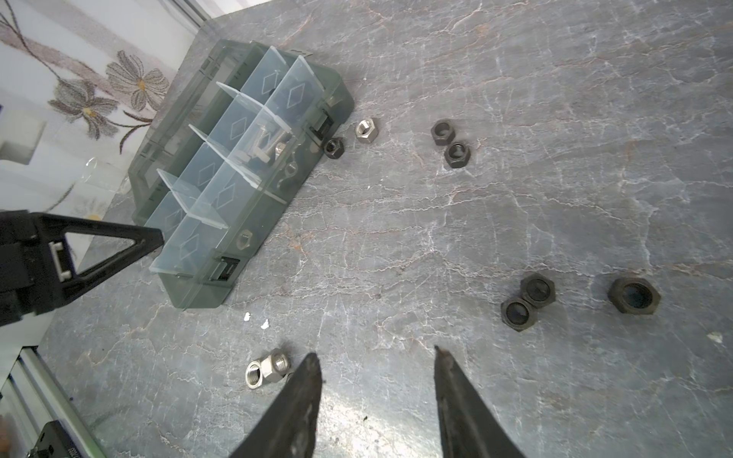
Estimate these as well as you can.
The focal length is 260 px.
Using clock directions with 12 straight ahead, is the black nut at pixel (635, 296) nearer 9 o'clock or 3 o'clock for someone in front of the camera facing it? 9 o'clock.
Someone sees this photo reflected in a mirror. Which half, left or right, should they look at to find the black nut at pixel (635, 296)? Left.
